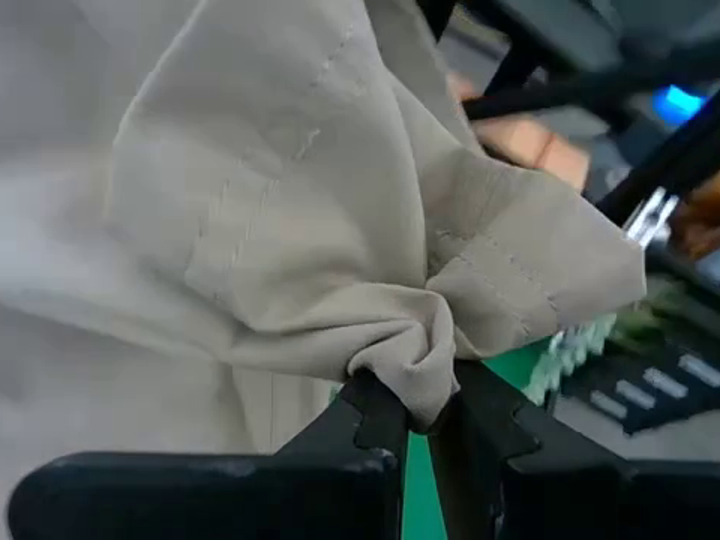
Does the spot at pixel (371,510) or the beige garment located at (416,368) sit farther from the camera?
the beige garment located at (416,368)

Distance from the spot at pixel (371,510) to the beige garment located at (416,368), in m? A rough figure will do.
about 0.05 m

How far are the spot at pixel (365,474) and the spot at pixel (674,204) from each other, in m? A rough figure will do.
about 0.46 m

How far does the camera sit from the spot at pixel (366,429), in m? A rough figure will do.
about 0.06 m

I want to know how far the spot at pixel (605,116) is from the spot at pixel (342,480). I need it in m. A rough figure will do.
about 0.70 m

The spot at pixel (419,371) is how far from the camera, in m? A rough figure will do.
about 0.08 m

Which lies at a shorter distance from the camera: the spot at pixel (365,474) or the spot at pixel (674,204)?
the spot at pixel (365,474)

